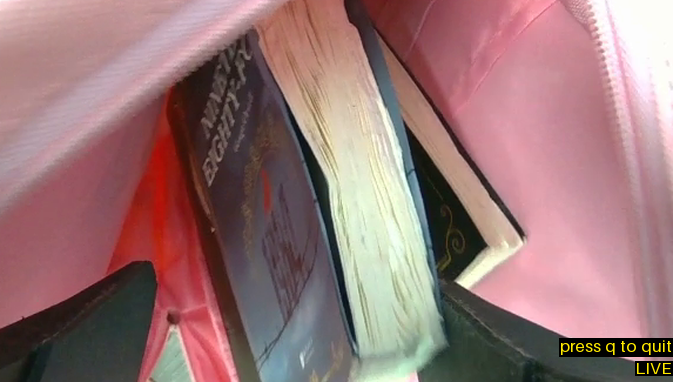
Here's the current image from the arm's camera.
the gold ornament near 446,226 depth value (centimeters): 18
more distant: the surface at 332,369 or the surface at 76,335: surface at 332,369
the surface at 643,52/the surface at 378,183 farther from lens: surface at 643,52
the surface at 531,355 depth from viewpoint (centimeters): 8
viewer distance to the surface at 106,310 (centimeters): 11
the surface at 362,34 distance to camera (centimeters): 13
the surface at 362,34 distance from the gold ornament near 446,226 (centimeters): 8
